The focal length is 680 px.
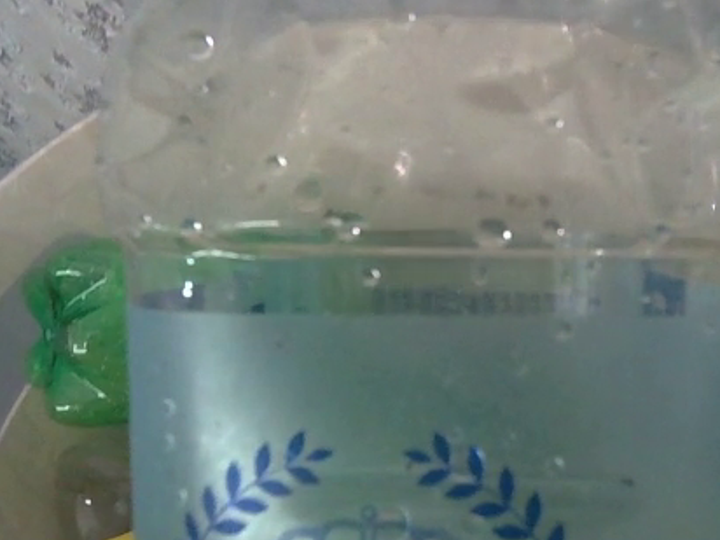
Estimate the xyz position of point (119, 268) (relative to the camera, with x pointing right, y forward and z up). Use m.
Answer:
(-0.075, 0.226, 0.001)

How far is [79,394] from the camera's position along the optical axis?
0.218m

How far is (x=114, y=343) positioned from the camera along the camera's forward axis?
0.215 m

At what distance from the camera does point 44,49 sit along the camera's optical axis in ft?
1.545

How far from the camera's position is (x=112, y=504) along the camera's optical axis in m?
0.240

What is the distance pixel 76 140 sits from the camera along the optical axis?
227 mm

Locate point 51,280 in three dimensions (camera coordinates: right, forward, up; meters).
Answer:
(-0.096, 0.225, -0.003)

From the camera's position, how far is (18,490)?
231 mm

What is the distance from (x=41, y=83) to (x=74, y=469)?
1.165 feet

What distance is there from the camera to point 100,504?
0.242 m

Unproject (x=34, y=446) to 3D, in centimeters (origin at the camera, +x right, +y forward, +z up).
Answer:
(-10.6, 23.6, -5.8)

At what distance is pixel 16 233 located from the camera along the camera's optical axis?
0.723ft

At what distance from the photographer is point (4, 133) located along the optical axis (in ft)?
1.953
